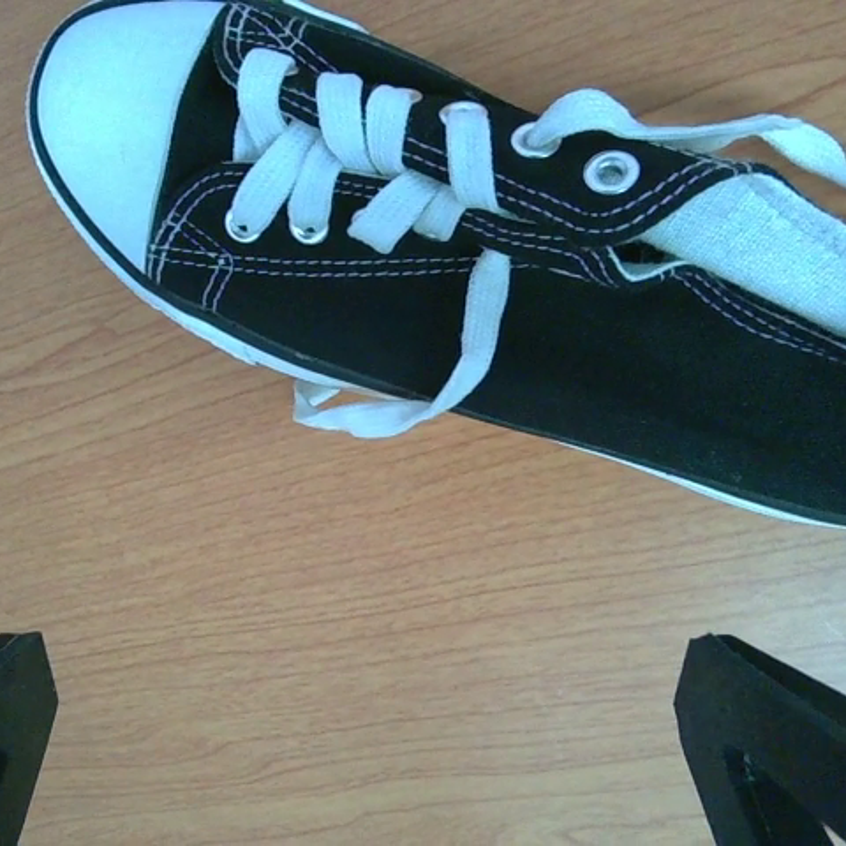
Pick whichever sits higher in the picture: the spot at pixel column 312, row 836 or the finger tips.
The finger tips.

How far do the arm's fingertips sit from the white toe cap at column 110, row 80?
6.2 in.

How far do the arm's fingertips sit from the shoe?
3.8 in.

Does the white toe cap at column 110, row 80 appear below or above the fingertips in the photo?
Above.

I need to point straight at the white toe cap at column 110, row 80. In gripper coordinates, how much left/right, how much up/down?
2.5 in left / 3.1 in up.

